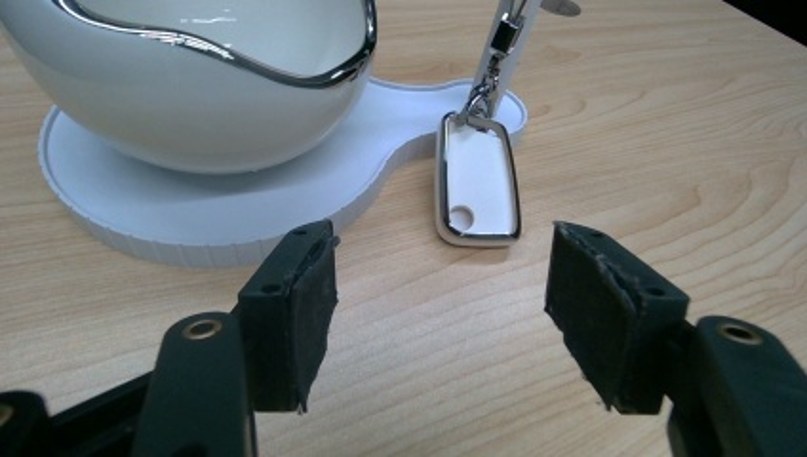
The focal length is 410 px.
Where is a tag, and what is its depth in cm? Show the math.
Location: (478, 187)
Edges: (436, 179), (514, 179)
Span in the image = 514 − 436 = 78 px
Physical span ≈ 3.9 cm
Distance from the camera = focal length × physical span ÷ span in the image = 410 × 3.9 ÷ 78 = 20.5 cm
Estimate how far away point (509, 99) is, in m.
0.269
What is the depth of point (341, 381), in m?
0.153
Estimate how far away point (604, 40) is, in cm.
37.9
